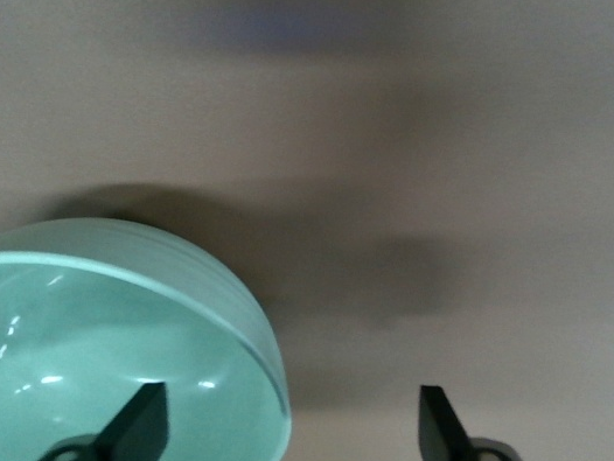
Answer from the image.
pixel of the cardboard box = No cardboard box visible.
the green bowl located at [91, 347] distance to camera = 20 cm.
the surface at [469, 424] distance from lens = 24 cm.
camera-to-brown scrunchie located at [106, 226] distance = Not in this picture.
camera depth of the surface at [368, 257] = 18 cm.
